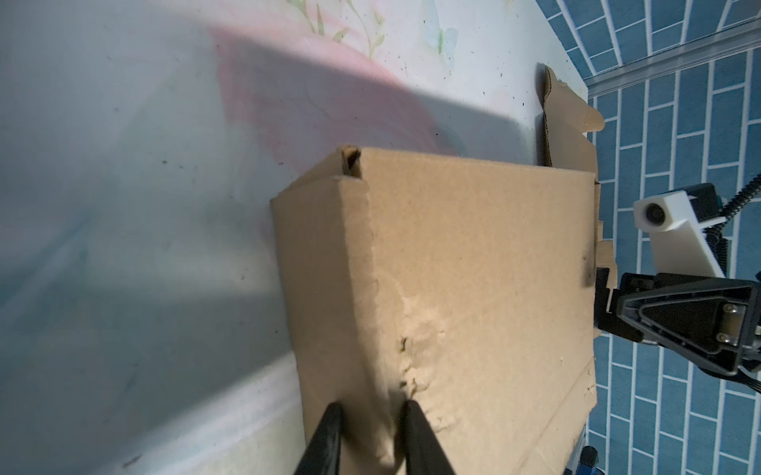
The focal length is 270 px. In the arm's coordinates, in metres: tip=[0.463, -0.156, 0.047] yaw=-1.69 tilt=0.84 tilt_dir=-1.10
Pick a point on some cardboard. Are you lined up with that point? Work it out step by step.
Cardboard: at (437, 254)
Spot straight below the gripper: (367, 414)
Offset right in the picture ≈ 0.029 m
Offset up in the picture ≈ 0.052 m
Picture right, in the arm's axes = (cos(yaw), sin(yaw)) = (cos(-1.69), sin(-1.69)) = (-0.119, -0.993)
Picture up, in the arm's axes = (-sin(yaw), cos(yaw)) = (0.993, -0.119)
Move = offset right × picture right + offset up × picture up = 0.029 × (-0.119, -0.993) + 0.052 × (0.993, -0.119) = (0.048, -0.035) m
Target = tip + move = (0.463, -0.156) + (0.048, -0.035) = (0.511, -0.191) m
Length of the move = √(0.048² + (-0.035)²) = 0.059 m
Lined up (within 0.02 m)? 0.059 ≥ 0.02, so no
